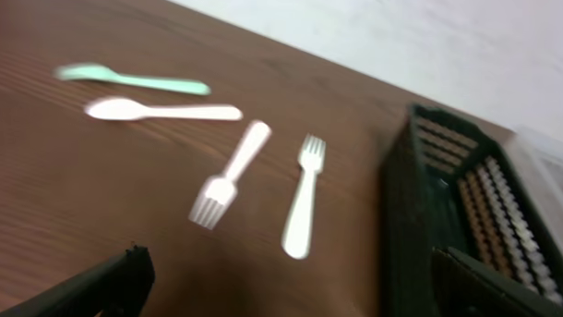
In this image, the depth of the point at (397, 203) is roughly 11.6 in.
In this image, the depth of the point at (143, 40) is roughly 16.8 in.
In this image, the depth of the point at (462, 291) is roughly 3.0 in.
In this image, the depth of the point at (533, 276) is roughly 9.3 in.
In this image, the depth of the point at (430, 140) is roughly 14.9 in.
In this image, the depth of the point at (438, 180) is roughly 15.8 in.
